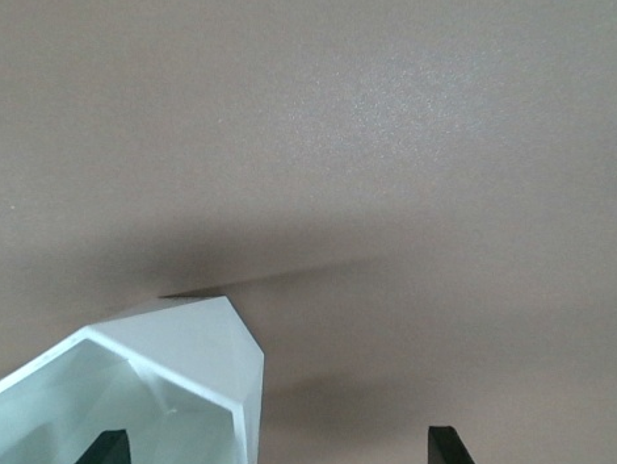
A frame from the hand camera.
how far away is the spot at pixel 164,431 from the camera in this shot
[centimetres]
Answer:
21 cm
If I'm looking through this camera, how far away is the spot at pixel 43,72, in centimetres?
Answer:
21 cm
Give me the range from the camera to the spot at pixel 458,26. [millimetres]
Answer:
208 mm
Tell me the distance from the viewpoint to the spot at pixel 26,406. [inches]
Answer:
6 in
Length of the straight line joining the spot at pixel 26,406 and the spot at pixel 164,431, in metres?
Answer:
0.07 m
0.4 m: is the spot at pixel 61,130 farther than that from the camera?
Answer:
No
